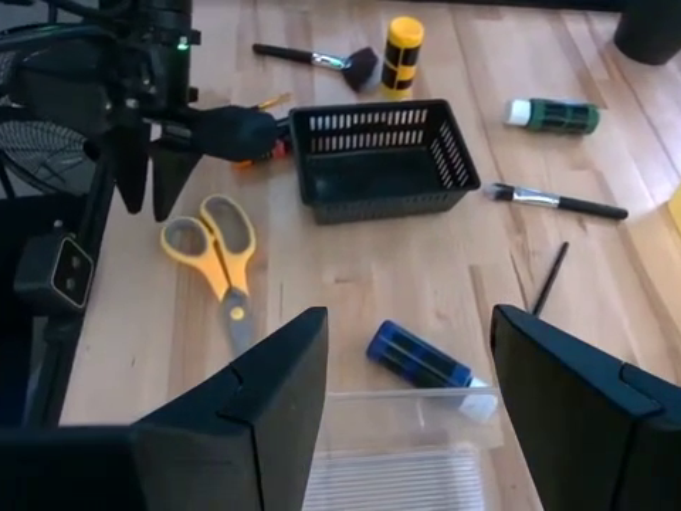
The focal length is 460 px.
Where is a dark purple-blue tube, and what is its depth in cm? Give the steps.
Pixel: (419, 354)
Edge pixels: (373, 335), (462, 386)
Span in pixels = sqrt((462 - 373)^2 + (386 - 335)^2) = 103 px
Actual span: about 7.4 cm
Distance = focal length * actual span / span in pixels = 460 * 7.4 / 103 = 33.0 cm
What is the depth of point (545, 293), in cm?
41.0
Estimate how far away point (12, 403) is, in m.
0.33
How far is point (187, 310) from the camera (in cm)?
36.9
